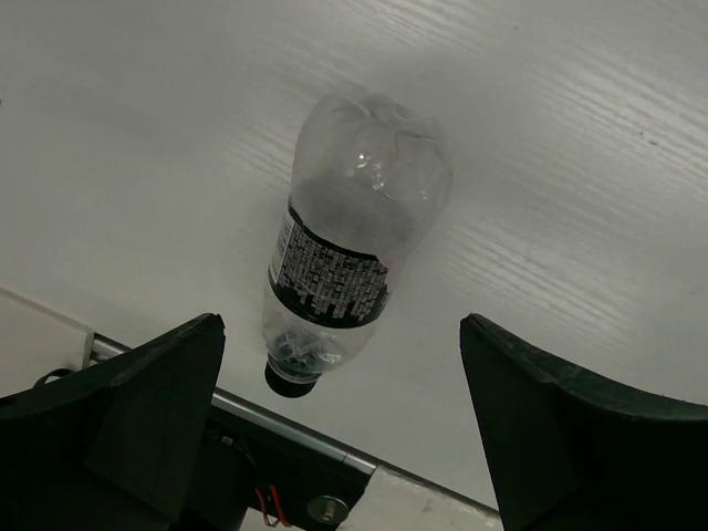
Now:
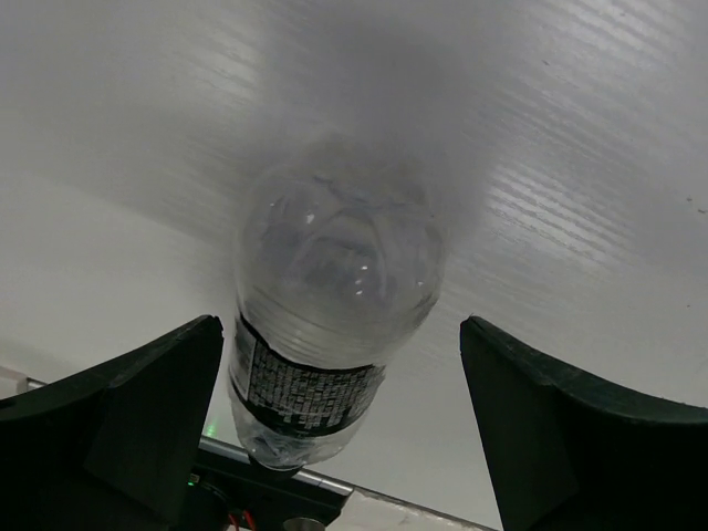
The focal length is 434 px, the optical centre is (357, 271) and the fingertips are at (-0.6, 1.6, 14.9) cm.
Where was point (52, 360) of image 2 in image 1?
[117, 312]
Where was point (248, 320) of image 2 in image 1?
[293, 205]
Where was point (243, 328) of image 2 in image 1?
[288, 215]
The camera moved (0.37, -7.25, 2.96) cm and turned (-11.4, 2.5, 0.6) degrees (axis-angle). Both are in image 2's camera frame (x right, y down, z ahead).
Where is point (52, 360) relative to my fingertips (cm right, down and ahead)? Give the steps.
Match in image 1: (117, 312)
Lens distortion: small
Without the rotation = (117, 312) rotated by (11.4, -2.5, -0.6) degrees = (91, 228)
Disparity in y = 228 - 360 = -132 px
Pixels from centre = 228 - 271 = -43 px
Depth = (focal length * move down - pixels from centre * move ahead) / disparity = (434 * (-7.25) - (-43) * 2.96) / (-132) = (-3146.5 - (-127.28)) / (-132) = -3019.22 / (-132) = 22.9 cm
Right of the camera: about -16.3 cm
Down from the camera: about 4.7 cm
Offset = (right, down, depth) - fingertips = (-16.3, 4.7, 22.9) - (-0.6, 1.6, 14.9) = (-15.7, 3.1, 8.0) cm
Is that point where the fingertips would close? no
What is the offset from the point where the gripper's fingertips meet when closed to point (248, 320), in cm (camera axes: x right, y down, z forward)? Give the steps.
Match in image 1: (293, 205)
Lens distortion: small
Without the rotation = (293, 205) rotated by (11.4, -2.5, -0.6) degrees = (268, 113)
Disparity in y = 113 - 320 = -207 px
Pixels from centre = 113 - 271 = -158 px
Depth = (focal length * move down - pixels from centre * move ahead) / disparity = (434 * (-7.25) - (-158) * 2.96) / (-207) = (-3146.5 - (-467.68)) / (-207) = -2678.82 / (-207) = 12.9 cm
Right of the camera = (x - centre x) * depth / focal length = (248 - 357) * 12.9 / 434 = -3.2 cm
Down from the camera = (y - centre y) * depth / focal length = (320 - 271) * 12.9 / 434 = 1.5 cm
Offset = (right, down, depth) - fingertips = (-3.2, 1.5, 12.9) - (-0.6, 1.6, 14.9) = (-2.6, -0.1, -2.0) cm
Is that point where the fingertips would close? maybe
